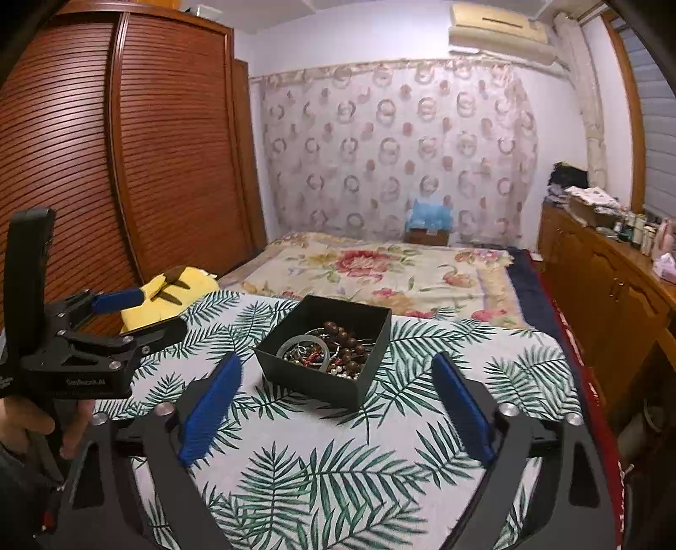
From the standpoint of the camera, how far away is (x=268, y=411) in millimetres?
271

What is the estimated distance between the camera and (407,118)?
65.37 inches

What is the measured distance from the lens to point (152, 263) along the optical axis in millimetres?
837

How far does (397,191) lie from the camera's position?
77.74 inches

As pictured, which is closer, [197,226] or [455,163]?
[197,226]

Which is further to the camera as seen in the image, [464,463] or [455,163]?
[455,163]

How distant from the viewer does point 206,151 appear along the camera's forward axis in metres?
1.014

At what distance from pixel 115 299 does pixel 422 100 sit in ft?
7.085

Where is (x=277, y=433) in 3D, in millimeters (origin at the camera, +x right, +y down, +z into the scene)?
(-63, 160, 244)

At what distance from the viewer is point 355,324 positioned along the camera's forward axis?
14.17 inches

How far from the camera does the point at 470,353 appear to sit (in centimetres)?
31.4

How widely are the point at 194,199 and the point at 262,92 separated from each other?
62.91 inches

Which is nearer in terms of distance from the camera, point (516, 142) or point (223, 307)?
point (223, 307)

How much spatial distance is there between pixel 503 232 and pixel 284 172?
1.953 m

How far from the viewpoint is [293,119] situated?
6.219 feet

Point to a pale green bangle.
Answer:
[303, 349]

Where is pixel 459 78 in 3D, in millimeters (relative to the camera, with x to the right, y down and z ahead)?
(938, -1575, 1347)

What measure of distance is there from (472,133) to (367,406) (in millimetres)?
2068
